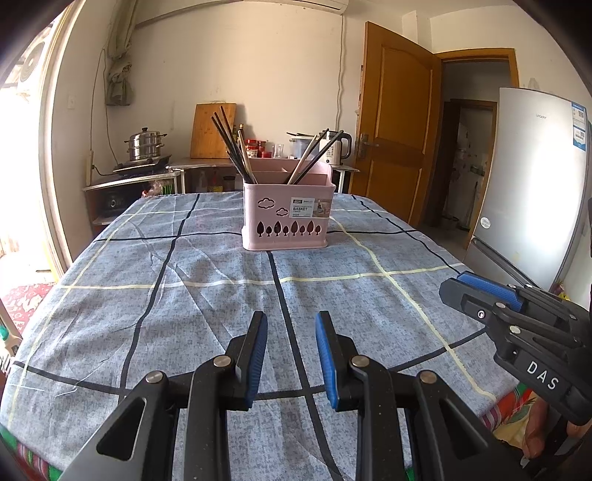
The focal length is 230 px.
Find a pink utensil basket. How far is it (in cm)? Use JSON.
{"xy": [284, 216], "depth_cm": 35.8}
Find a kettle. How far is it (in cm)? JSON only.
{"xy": [333, 157], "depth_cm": 131.6}
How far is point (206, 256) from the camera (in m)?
0.327
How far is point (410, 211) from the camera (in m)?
1.778
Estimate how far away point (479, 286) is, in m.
0.127
